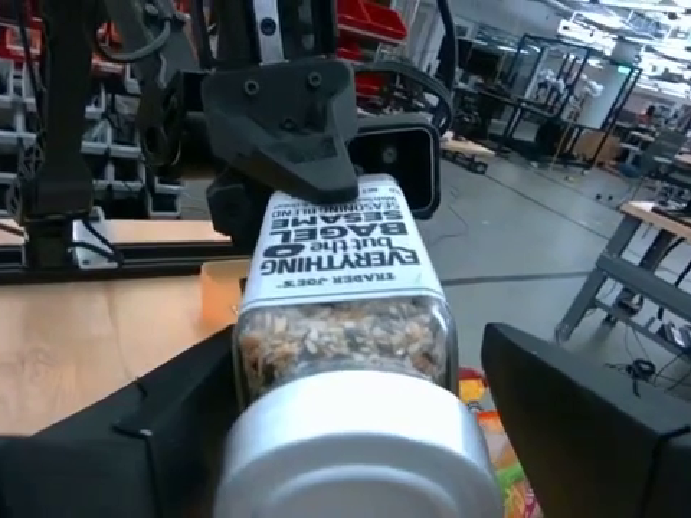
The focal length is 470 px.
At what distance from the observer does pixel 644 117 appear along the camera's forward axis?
5489mm

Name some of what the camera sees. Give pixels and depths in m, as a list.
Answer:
- white lid (354, 453): 0.064 m

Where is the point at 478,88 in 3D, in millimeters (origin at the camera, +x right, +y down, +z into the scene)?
(1596, -2063, 5713)

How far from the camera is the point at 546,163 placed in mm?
5960

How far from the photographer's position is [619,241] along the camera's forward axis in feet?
8.262

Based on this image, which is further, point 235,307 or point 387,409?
point 235,307

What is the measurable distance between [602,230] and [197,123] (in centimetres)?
534.2

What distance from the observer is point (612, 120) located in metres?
5.584

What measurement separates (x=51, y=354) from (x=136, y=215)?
1.945m

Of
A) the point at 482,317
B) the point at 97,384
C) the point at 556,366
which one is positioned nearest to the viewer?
the point at 556,366

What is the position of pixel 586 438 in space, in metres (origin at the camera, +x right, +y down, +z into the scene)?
(0.037, 0.028, 0.073)

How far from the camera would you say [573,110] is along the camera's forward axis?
5684mm

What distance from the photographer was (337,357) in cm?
8.0

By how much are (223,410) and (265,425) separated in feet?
0.066

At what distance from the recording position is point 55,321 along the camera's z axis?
0.535 metres

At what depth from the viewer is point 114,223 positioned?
0.764m

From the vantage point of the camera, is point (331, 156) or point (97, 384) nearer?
point (331, 156)

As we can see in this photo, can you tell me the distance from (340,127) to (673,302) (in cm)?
262.9
